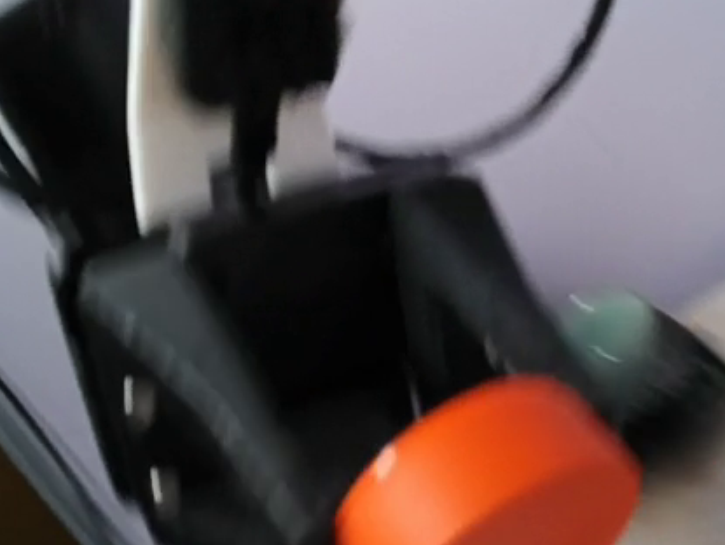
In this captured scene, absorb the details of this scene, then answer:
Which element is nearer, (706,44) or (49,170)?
(49,170)

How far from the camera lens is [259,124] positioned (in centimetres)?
19.6

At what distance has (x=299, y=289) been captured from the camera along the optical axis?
20.0 cm

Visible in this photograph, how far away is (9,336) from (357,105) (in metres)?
0.367

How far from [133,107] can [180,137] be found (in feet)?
0.041

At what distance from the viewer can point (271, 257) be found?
0.194 metres

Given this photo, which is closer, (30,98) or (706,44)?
(30,98)

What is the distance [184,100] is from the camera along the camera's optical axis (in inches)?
7.01

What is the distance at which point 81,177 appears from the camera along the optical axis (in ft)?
0.836

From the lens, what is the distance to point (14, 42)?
23.5 centimetres

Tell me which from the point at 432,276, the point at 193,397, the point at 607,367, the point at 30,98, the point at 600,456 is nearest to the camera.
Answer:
the point at 600,456

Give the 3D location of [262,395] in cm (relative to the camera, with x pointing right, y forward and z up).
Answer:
(-1.7, 15.1, -2.1)

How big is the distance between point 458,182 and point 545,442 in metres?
0.089

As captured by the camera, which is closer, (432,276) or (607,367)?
(432,276)

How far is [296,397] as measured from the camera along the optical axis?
0.210m

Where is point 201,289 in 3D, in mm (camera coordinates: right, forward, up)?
(-34, 189, -3)

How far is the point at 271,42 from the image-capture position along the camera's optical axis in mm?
176

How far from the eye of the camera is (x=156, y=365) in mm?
160

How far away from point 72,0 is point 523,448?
0.597ft

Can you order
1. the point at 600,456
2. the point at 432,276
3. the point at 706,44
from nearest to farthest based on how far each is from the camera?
the point at 600,456
the point at 432,276
the point at 706,44

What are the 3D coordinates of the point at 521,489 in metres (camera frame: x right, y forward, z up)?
(0.022, 0.118, -0.030)

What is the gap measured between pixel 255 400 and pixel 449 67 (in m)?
0.629

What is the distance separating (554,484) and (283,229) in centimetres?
9.3
